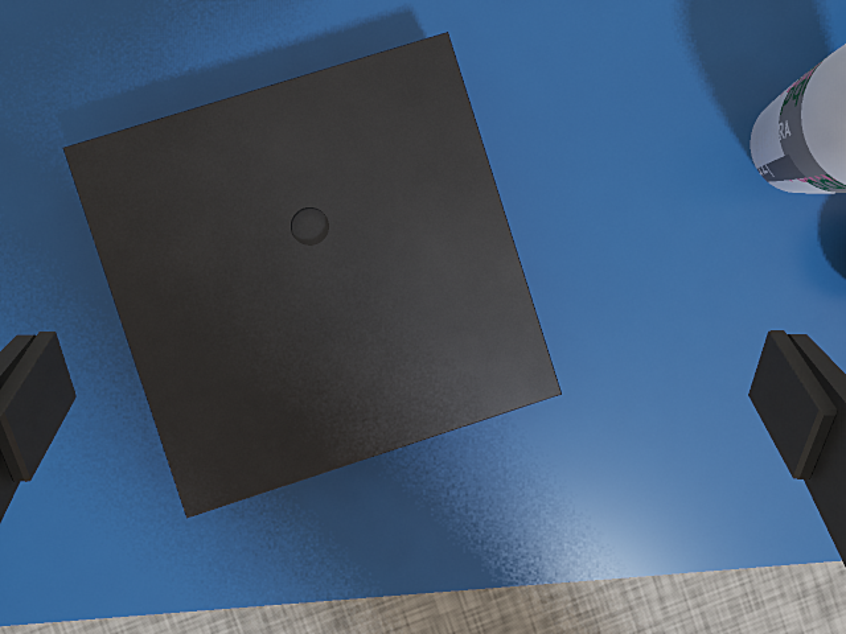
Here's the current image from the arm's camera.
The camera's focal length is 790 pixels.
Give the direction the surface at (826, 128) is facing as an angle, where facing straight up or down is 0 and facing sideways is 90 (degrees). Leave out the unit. 87
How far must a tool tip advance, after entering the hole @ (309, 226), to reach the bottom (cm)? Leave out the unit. 0.5
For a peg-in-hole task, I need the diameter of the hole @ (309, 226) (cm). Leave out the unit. 1.5
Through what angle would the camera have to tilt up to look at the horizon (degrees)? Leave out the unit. 86
